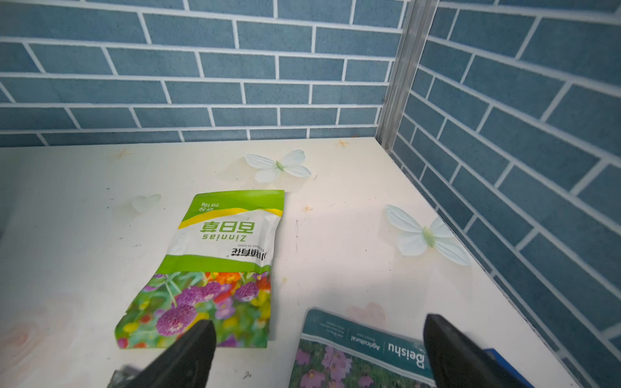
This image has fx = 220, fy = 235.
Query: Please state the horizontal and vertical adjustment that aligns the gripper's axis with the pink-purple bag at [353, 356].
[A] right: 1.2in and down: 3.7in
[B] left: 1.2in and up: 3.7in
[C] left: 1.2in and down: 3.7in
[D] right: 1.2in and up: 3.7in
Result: [A]
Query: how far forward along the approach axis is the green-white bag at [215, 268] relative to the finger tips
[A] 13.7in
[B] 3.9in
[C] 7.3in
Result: [B]
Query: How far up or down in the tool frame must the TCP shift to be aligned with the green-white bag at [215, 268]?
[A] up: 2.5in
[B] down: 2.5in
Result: [B]
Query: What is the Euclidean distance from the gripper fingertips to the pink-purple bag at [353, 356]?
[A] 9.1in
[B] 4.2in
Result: [B]
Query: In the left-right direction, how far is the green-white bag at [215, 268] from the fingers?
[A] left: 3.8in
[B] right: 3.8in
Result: [A]
